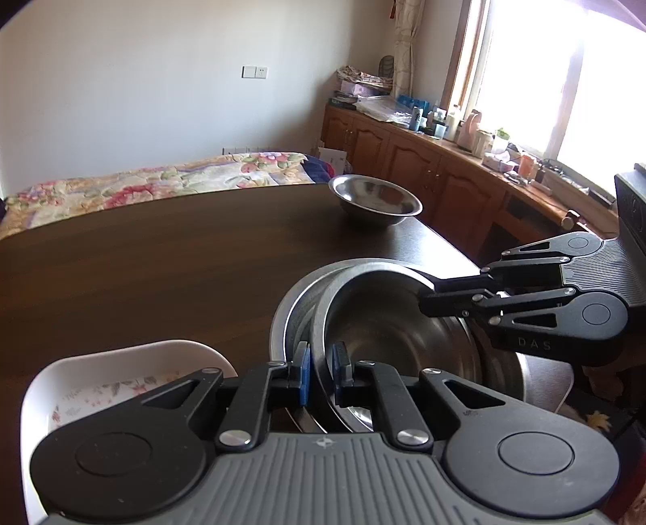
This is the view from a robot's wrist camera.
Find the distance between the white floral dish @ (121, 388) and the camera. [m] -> The depth is 0.146 m.
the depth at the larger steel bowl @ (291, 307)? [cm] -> The depth is 16.4 cm.
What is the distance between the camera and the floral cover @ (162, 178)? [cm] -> Around 100.3 cm.
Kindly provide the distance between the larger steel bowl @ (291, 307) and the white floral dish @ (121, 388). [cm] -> About 12.0 cm apart.
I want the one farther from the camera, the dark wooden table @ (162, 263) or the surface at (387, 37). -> I think the surface at (387, 37).
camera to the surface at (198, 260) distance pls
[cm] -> Roughly 27.2 cm from the viewpoint.
